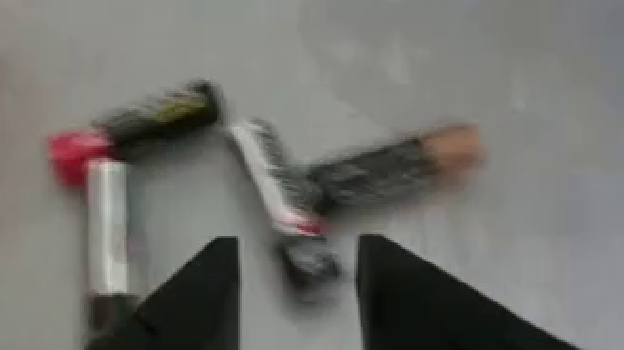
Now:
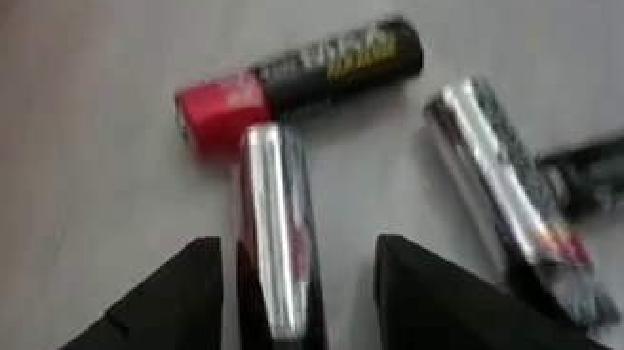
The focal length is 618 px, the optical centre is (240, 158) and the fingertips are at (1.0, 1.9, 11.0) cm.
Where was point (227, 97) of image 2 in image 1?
[84, 143]
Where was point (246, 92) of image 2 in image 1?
[98, 137]
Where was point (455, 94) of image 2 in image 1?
[239, 128]
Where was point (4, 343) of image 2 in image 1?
out of view
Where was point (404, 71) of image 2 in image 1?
[210, 116]
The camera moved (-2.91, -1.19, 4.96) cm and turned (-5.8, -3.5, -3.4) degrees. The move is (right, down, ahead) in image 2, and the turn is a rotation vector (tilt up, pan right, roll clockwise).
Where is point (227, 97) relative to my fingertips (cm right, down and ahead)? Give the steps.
Same point in image 1: (84, 143)
Lens distortion: small
Corrected for the turn = (84, 143) rotated by (5.8, 3.5, 3.4) degrees = (125, 73)
Shift in x = 125 − 227 = -102 px
Pixels from centre = 125 − 240 = -115 px
Depth = (focal length × move right − pixels from centre × move ahead) / shift = (618 × (-2.91) − (-115) × 4.96) / (-102) = (-1798.38 − (-570.4)) / (-102) = -1227.98 / (-102) = 12.0 cm
Right of the camera = (x − centre x) × depth / focal length = (227 − 240) × 12.0 / 618 = -0.3 cm
Down from the camera = (y − centre y) × depth / focal length = (97 − 158) × 12.0 / 618 = -1.2 cm
From the fingertips = (right, down, depth) − fingertips = (-0.3, -1.2, 12.0) − (1.0, 1.9, 11.0) = (-1.3, -3.1, 1.0) cm
Between the fingers? no
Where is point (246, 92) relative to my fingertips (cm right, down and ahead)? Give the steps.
Same point in image 1: (98, 137)
Lens distortion: small
Corrected for the turn = (98, 137) rotated by (5.8, 3.5, 3.4) degrees = (139, 67)
Shift in x = 139 − 246 = -107 px
Pixels from centre = 139 − 240 = -101 px
Depth = (focal length × move right − pixels from centre × move ahead) / shift = (618 × (-2.91) − (-101) × 4.96) / (-107) = (-1798.38 − (-500.96)) / (-107) = -1297.42 / (-107) = 12.1 cm
Right of the camera = (x − centre x) × depth / focal length = (246 − 240) × 12.1 / 618 = 0.1 cm
Down from the camera = (y − centre y) × depth / focal length = (92 − 158) × 12.1 / 618 = -1.3 cm
From the fingertips = (right, down, depth) − fingertips = (0.1, -1.3, 12.1) − (1.0, 1.9, 11.0) = (-0.9, -3.2, 1.1) cm
Between the fingers? no
